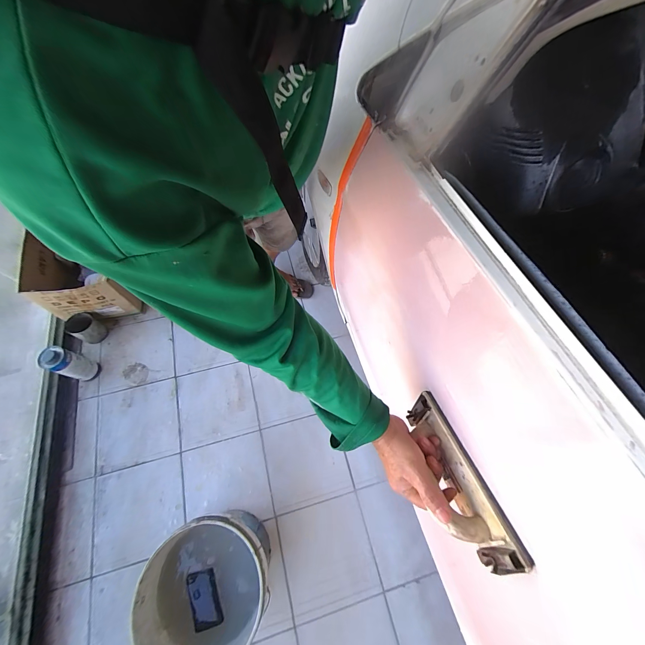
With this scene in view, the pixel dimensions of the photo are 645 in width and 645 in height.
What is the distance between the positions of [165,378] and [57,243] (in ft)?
3.715

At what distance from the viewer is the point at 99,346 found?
3.893 ft

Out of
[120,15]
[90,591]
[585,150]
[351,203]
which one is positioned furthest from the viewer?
[90,591]

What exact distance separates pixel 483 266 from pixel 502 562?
1.146 ft

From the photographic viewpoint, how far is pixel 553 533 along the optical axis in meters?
0.303

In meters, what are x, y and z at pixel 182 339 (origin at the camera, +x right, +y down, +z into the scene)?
(-0.603, 0.072, 1.219)

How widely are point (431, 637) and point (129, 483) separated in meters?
1.160

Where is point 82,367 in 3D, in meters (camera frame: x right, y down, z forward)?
(-0.895, 0.167, 1.058)

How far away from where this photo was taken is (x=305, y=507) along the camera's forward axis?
1036 millimetres

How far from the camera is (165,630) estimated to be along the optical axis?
70.7 centimetres

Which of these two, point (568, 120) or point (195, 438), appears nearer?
point (568, 120)

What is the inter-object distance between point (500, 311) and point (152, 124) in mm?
407

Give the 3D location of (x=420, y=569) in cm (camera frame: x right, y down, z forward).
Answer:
(33.7, 85.2, 97.8)

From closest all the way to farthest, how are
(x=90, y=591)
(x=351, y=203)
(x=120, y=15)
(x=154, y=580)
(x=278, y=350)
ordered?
(x=120, y=15)
(x=278, y=350)
(x=351, y=203)
(x=154, y=580)
(x=90, y=591)

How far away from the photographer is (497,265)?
13.14 inches

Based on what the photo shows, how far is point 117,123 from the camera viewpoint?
0.522ft

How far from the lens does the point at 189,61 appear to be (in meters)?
0.176

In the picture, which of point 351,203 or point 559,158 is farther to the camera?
point 351,203

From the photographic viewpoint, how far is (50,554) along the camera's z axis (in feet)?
3.083

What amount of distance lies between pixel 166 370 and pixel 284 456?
0.606 metres

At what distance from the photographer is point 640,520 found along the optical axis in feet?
0.778

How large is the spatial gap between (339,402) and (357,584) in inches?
37.44

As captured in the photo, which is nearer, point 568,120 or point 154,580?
point 568,120
